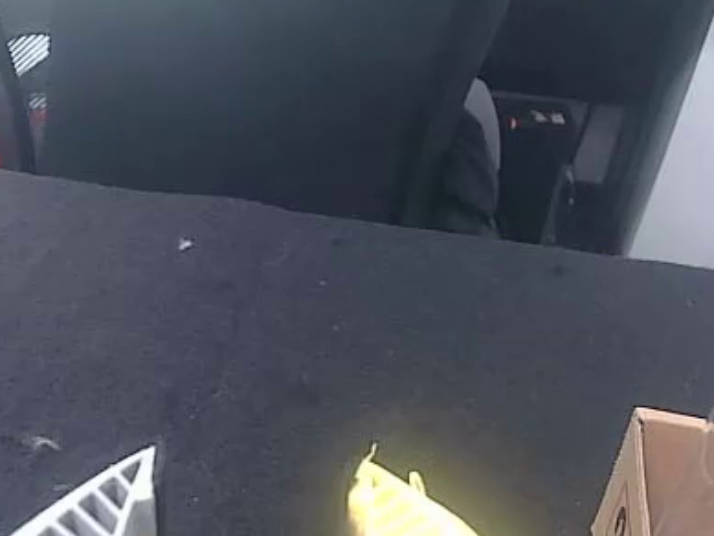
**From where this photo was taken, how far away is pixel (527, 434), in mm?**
331 millimeters, roughly.

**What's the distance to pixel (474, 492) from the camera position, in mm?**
Its depth is about 298 millimeters.

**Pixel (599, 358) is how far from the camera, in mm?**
About 381 millimeters from the camera.

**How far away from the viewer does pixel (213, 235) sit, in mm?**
It's 429 millimeters away.

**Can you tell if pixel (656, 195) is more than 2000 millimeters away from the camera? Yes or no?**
No.

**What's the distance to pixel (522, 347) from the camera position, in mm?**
Somewhere near 380 millimeters.

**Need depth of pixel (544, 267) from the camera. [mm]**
445 millimeters.

